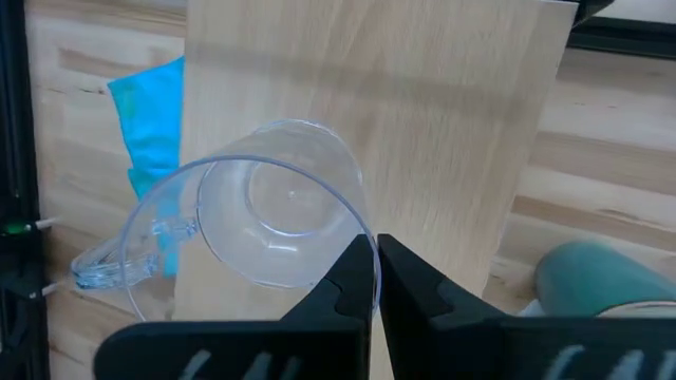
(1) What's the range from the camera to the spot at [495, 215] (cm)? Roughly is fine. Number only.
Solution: 17
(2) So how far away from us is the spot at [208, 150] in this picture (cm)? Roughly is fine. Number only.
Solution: 21
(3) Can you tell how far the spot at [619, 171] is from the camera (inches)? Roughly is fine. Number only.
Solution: 11
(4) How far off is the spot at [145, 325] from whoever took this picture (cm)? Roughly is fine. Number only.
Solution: 4
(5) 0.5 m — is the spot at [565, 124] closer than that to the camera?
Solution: Yes.
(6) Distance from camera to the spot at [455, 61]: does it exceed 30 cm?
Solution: No.
